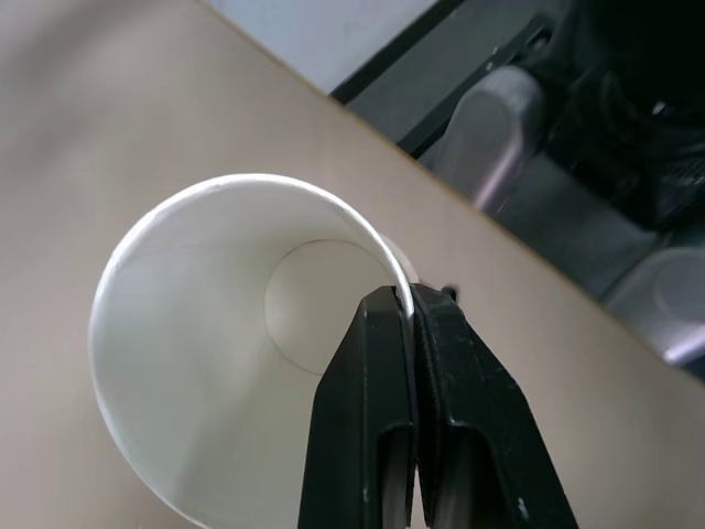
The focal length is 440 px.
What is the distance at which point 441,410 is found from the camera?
6.0 centimetres

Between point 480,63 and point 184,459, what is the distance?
43.11 inches

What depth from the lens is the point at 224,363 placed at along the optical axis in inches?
5.26

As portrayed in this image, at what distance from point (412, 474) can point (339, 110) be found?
0.997 feet

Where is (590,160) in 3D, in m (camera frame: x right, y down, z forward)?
(0.217, -0.097, 0.393)

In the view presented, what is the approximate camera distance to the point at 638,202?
0.386 metres

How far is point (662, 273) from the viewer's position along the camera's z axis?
0.386m

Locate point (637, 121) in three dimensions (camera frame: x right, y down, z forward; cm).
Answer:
(22.3, -11.3, 33.5)

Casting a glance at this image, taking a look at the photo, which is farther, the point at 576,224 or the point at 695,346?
the point at 576,224

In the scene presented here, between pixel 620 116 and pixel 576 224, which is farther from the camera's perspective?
pixel 576 224

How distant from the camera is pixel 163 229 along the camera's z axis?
9.1 centimetres

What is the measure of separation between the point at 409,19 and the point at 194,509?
1081mm

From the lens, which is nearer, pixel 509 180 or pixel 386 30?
pixel 509 180

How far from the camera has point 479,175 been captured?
464 mm

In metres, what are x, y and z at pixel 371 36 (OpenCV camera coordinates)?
(0.042, -0.503, 0.944)

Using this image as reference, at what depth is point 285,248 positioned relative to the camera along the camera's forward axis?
0.149 meters

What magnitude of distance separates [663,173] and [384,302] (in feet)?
1.260

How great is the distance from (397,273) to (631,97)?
33.8cm

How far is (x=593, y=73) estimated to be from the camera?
35.6 cm

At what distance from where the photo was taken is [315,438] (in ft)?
0.197

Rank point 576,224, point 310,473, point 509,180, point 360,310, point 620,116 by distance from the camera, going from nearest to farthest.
point 310,473, point 360,310, point 620,116, point 509,180, point 576,224

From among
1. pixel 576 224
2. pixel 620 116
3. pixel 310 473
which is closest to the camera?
pixel 310 473

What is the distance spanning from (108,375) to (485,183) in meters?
0.438
